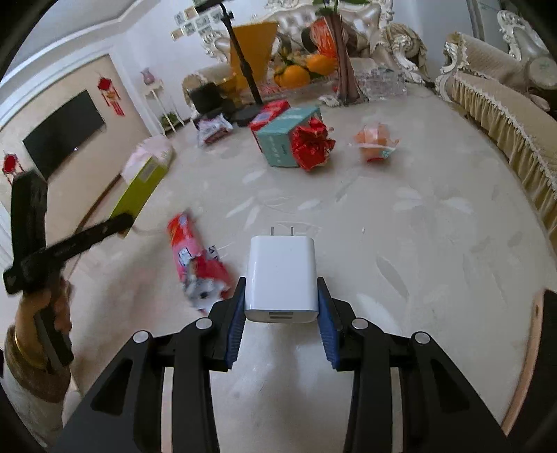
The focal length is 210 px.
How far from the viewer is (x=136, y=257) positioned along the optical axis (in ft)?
0.75

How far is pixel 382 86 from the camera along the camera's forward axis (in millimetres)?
350

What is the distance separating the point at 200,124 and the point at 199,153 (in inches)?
3.03

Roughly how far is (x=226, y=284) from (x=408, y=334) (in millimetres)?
131

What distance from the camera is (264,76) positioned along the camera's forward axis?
670 millimetres

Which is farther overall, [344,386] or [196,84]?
[196,84]

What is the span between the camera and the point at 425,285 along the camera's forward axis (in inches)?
4.57

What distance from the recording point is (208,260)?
152mm

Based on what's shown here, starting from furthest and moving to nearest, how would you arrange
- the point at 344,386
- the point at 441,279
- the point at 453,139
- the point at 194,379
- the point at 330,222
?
1. the point at 453,139
2. the point at 330,222
3. the point at 441,279
4. the point at 344,386
5. the point at 194,379

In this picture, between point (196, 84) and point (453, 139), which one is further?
point (196, 84)

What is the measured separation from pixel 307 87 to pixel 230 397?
0.56 metres

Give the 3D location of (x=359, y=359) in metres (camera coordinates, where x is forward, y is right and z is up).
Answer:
(0.062, 0.027, -0.046)

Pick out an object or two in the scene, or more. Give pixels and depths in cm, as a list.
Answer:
- teal box (284, 135): 21.7 cm
- crinkled red foil wrapper (312, 144): 21.2 cm
- red box (270, 113): 28.4 cm
- crumpled red snack wrapper (198, 261): 14.5 cm
- white charger (280, 275): 10.5 cm

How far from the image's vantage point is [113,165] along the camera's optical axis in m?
2.33

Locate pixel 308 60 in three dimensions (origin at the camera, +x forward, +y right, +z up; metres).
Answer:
(0.410, 0.066, 0.423)

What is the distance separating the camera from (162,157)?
389mm

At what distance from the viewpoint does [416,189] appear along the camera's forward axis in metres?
0.17

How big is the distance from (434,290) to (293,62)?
1.737 feet
